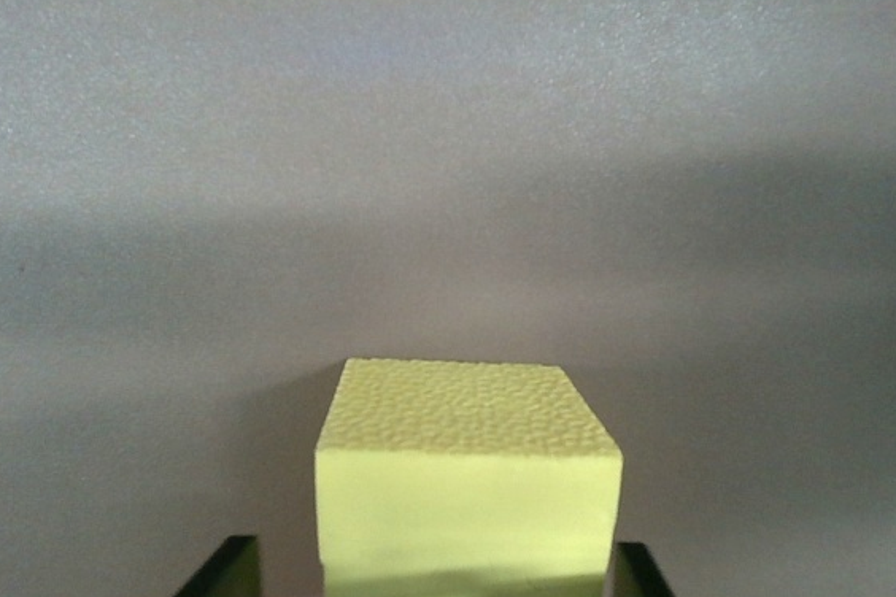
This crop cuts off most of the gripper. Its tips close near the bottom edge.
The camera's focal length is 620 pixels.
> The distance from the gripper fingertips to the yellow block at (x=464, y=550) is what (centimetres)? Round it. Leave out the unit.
5
